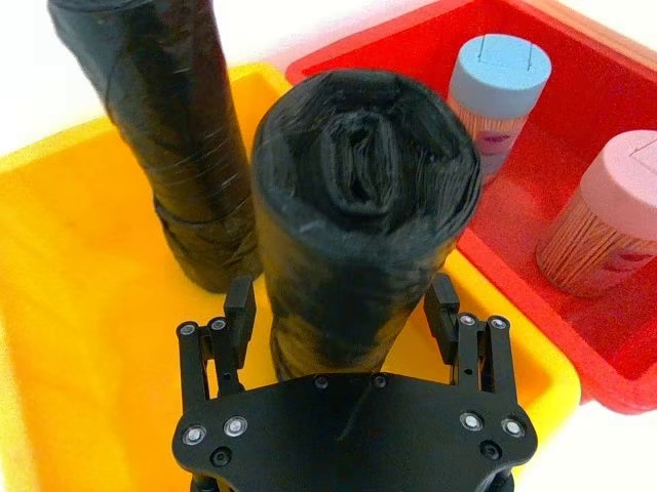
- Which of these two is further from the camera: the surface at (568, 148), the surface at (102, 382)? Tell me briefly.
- Looks like the surface at (568, 148).
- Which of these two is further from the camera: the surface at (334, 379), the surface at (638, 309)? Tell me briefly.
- Looks like the surface at (638, 309).
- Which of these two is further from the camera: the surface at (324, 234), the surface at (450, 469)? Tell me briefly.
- Looks like the surface at (450, 469).
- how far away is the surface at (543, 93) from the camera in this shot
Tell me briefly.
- Roughly 11.2 inches from the viewpoint.
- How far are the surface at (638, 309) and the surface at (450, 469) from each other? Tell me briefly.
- About 8.0 inches apart.
